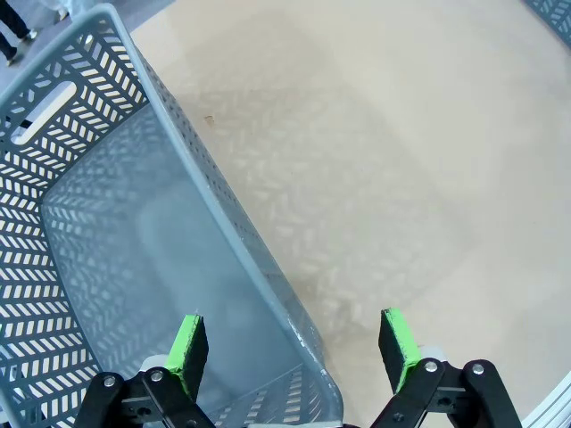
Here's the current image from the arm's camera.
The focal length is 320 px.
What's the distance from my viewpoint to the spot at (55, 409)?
6.7 inches.
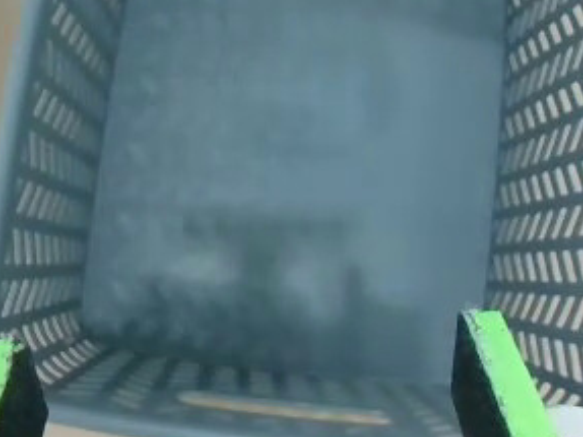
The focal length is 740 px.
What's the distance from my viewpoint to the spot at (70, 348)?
12.5 inches.
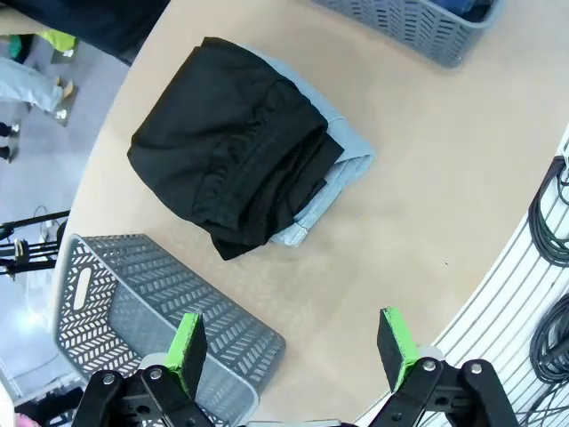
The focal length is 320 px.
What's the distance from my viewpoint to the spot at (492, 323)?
17.4 inches.
